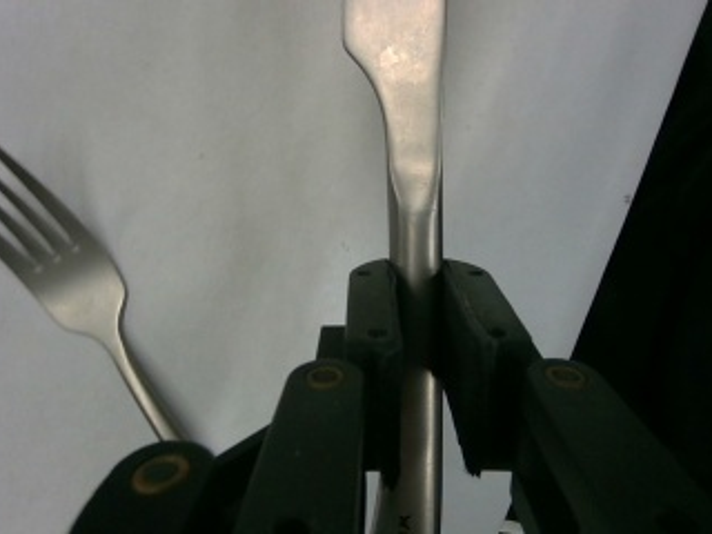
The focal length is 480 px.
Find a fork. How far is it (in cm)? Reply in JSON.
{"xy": [63, 265], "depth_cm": 14.2}
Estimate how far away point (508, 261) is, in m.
0.169
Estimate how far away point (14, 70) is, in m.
0.141
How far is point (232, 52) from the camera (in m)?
0.152
